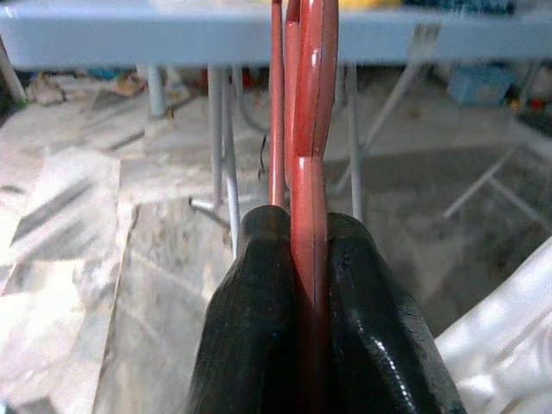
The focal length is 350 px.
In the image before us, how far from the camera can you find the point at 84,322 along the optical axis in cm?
90.7

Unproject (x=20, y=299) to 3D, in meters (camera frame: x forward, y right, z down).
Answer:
(0.956, -0.712, 0.256)

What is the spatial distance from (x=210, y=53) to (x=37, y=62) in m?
0.148

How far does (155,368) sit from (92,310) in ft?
0.852

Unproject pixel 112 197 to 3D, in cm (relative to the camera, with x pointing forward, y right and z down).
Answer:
(131.1, -62.5, -4.0)

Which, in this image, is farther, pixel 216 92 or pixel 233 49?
pixel 216 92

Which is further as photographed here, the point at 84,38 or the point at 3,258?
the point at 3,258

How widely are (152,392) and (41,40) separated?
2.453 feet

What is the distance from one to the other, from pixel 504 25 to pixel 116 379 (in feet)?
3.154

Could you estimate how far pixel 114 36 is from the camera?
300mm

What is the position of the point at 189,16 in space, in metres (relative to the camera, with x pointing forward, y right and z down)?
(0.304, -0.078, -0.169)

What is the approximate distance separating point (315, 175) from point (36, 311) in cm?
111.0

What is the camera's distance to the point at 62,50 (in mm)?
297

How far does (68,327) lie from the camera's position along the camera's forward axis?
89.4 cm

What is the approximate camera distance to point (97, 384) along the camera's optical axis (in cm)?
79.0

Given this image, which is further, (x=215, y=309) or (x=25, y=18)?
(x=25, y=18)

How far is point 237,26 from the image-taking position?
31.7 cm

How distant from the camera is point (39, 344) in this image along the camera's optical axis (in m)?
0.859

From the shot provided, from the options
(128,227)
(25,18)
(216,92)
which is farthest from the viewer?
(128,227)

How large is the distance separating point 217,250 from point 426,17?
2.937 feet

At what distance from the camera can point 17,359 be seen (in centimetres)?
83.0

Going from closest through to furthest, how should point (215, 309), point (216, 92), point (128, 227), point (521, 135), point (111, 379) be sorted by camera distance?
1. point (215, 309)
2. point (216, 92)
3. point (111, 379)
4. point (521, 135)
5. point (128, 227)

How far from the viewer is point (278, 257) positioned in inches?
2.66
